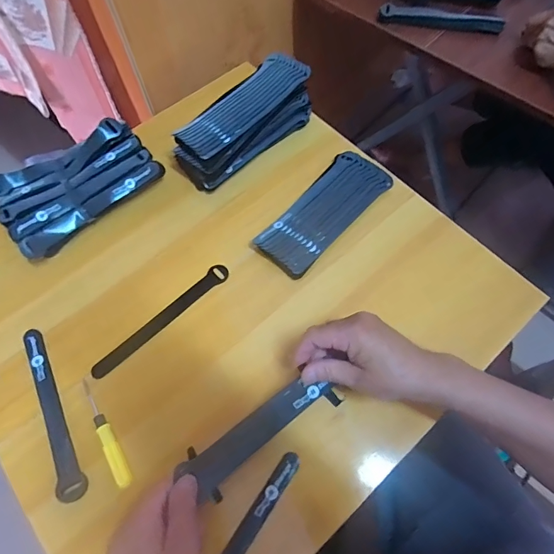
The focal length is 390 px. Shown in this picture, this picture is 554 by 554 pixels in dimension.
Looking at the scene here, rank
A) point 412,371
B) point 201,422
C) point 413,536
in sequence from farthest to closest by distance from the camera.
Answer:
point 413,536
point 201,422
point 412,371

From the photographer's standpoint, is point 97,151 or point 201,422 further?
point 97,151

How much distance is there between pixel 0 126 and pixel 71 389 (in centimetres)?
156.0

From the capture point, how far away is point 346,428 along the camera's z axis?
77.5 centimetres

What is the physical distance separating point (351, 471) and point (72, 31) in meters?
0.877

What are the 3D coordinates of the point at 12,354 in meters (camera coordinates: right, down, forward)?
(-0.307, 0.090, 0.455)

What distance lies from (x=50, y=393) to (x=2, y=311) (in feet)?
0.405

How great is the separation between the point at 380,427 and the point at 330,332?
46.2cm

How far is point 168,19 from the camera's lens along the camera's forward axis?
23.45 inches

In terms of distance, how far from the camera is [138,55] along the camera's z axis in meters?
0.589

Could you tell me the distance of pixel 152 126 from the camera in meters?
0.633

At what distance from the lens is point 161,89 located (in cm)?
64.9

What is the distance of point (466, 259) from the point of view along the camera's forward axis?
0.520m

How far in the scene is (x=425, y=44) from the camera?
65.9 centimetres

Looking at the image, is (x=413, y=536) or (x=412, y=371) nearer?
(x=412, y=371)

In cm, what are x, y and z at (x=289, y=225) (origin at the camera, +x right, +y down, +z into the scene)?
(1.7, -6.8, 51.7)

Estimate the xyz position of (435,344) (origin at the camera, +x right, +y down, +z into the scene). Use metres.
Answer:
(0.230, 0.098, 0.568)

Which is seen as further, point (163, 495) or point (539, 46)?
point (539, 46)

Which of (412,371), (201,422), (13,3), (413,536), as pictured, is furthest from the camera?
(13,3)

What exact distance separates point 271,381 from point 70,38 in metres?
0.568

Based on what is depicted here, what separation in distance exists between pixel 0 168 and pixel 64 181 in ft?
4.669

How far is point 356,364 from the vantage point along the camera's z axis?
1.251 ft

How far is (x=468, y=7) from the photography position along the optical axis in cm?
69.1
